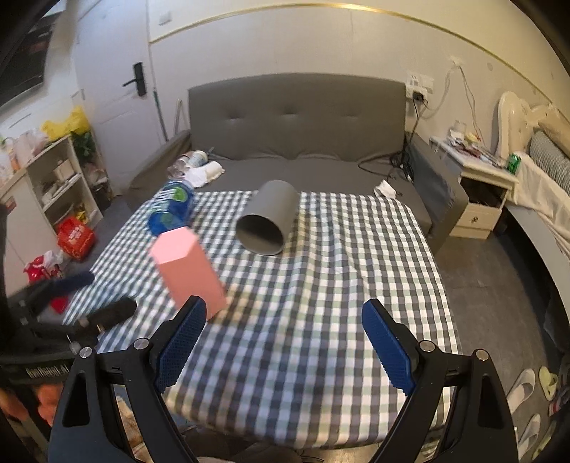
the surface at (229, 304) ↔ the surface at (293, 370) distance: 4.3 in
the surface at (379, 118) or the surface at (167, 105) in front: the surface at (379, 118)
distance the surface at (167, 105) to the surface at (360, 272): 58.6 in
estimated 3D distance, the surface at (208, 269) to the surface at (143, 134): 63.2 in
depth margin the surface at (229, 304) over the surface at (208, 269): 1.4 in
